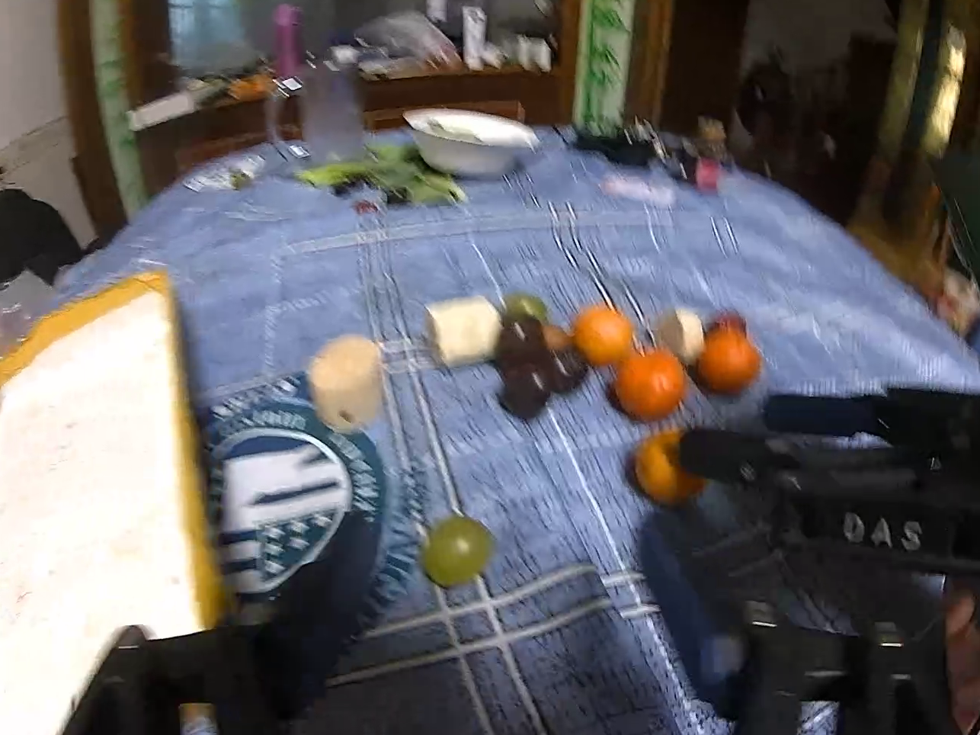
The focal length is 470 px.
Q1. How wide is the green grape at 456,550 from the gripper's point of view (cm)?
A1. 2.3 cm

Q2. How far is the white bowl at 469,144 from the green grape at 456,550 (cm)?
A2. 42.2 cm

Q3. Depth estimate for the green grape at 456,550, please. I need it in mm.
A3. 155 mm

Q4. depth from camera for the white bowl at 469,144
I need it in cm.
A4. 43.7 cm

